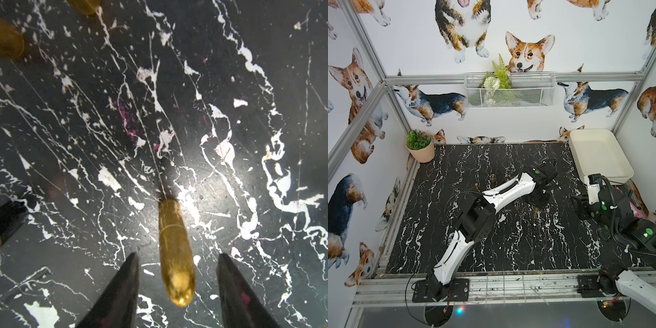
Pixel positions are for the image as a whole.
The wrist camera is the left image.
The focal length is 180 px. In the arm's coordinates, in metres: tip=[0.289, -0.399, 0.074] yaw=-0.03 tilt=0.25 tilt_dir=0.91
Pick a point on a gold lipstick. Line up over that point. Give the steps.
Gold lipstick: at (176, 249)
Spot straight below the gripper: (181, 263)
Offset right in the image ≈ -0.002 m
Offset up in the image ≈ 0.004 m
Image right, in the arm's axes = (cos(yaw), sin(yaw)) = (cos(-0.03), sin(-0.03)) = (1.000, -0.030)
Image up, in the arm's axes = (-sin(yaw), cos(yaw)) = (0.030, 1.000)
Move = offset right × image right + offset up × image up = -0.002 × (1.000, -0.030) + 0.004 × (0.030, 1.000) = (-0.002, 0.004) m
Goal = tip + move = (0.289, -0.399) + (-0.002, 0.004) = (0.287, -0.395) m
Length of the move = √((-0.002)² + 0.004²) = 0.004 m
Lined up to begin with (within 0.02 m)? 0.004 < 0.02, so yes
